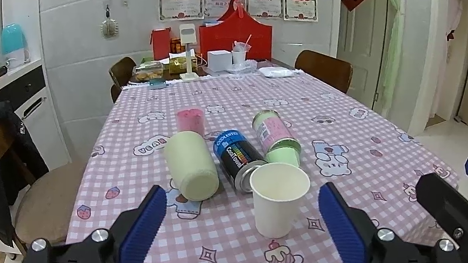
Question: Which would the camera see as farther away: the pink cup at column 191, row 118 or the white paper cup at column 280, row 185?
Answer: The pink cup

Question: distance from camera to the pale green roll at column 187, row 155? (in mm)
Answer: 352 millimetres

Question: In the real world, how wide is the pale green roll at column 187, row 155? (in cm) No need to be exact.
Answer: 7 centimetres

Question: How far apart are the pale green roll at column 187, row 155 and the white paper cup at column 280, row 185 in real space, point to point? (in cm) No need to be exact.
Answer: 15 centimetres

